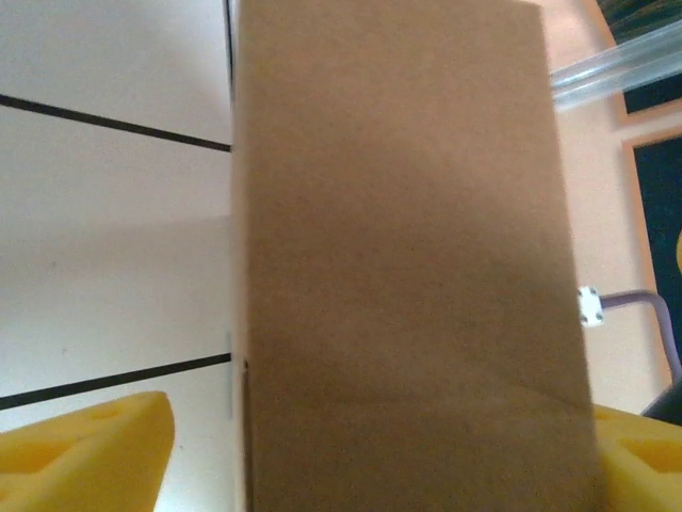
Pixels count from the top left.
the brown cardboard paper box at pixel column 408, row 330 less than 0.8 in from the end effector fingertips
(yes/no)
no

